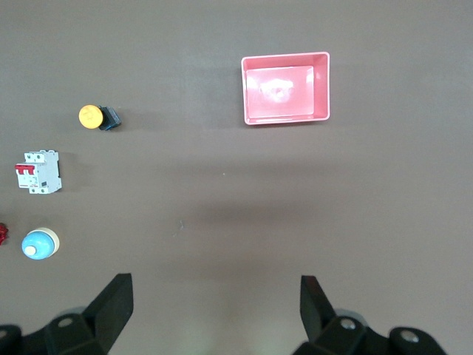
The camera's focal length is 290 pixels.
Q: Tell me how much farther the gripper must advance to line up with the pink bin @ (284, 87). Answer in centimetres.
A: 39.2 centimetres
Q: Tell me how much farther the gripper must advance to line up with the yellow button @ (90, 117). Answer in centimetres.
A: 32.7 centimetres
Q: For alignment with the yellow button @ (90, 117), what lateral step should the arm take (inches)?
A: Left 9.1 inches
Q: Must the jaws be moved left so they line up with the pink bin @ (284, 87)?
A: Nope
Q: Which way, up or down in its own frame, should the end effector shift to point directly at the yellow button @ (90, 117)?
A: Up
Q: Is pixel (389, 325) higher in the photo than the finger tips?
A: Nope
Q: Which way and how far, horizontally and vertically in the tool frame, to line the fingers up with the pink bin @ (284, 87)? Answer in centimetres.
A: Right 10.1 centimetres; up 18.5 centimetres
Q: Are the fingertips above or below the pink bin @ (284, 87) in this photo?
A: Below
